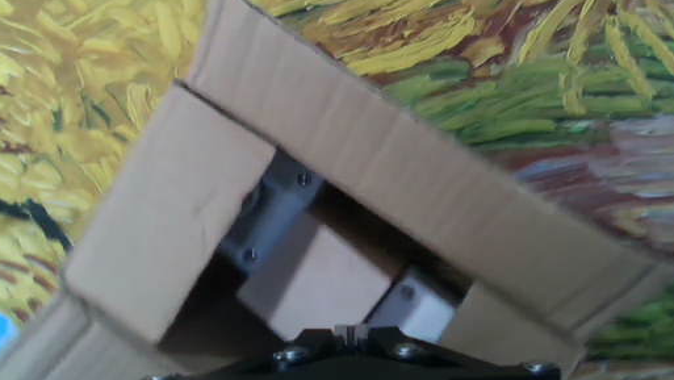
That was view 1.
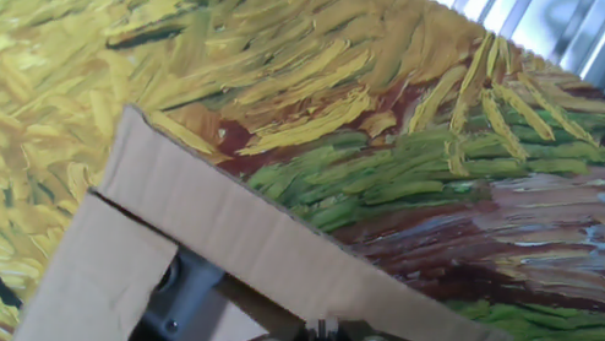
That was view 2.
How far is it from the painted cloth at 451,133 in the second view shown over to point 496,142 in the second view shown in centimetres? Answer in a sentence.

The distance is about 3.4 cm.

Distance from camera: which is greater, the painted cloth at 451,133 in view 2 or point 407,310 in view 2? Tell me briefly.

Farther: the painted cloth at 451,133 in view 2

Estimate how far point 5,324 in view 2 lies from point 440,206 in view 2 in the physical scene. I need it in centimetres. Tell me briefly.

Straight line: 34.8 cm.

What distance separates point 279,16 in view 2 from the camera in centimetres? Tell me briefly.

Close to 42.0 cm.

